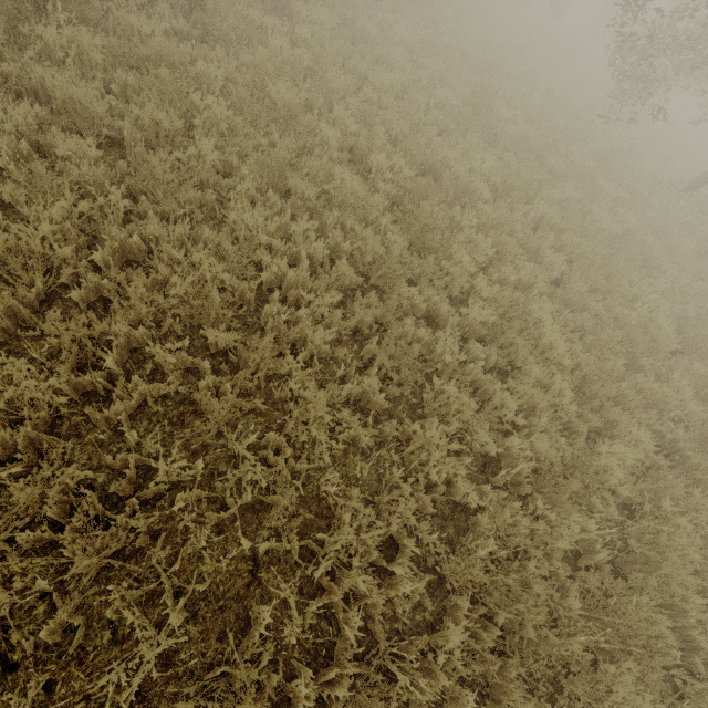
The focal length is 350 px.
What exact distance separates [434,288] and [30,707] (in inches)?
211

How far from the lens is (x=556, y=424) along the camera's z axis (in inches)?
190

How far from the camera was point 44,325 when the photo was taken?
3045 mm

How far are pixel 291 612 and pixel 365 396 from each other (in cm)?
201

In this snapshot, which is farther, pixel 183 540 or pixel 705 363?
pixel 705 363

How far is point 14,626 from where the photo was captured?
225 centimetres

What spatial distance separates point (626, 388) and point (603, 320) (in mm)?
1779

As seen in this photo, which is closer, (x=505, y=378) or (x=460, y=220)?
(x=505, y=378)

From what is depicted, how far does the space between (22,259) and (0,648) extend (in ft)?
9.27

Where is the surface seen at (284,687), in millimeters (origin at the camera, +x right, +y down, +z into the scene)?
(-500, 2414, 2562)

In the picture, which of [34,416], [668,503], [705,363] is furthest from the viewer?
[705,363]

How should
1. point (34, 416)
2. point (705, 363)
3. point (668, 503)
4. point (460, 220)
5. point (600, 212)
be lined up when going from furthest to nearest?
1. point (600, 212)
2. point (705, 363)
3. point (460, 220)
4. point (668, 503)
5. point (34, 416)

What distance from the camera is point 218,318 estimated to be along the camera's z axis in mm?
3607

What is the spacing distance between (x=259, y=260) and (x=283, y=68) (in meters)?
4.25

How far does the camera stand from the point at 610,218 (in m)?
8.09

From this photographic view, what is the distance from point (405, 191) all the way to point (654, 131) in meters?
19.2

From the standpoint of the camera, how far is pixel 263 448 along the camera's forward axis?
3.36 m

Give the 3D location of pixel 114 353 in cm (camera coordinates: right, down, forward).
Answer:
(-207, 0, 306)

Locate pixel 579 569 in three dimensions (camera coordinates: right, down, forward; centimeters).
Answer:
(251, 240, 395)

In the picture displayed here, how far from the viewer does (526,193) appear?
310 inches

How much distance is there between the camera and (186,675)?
2418mm

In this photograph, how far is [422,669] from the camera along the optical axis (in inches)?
112

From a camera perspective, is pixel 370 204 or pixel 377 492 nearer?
pixel 377 492
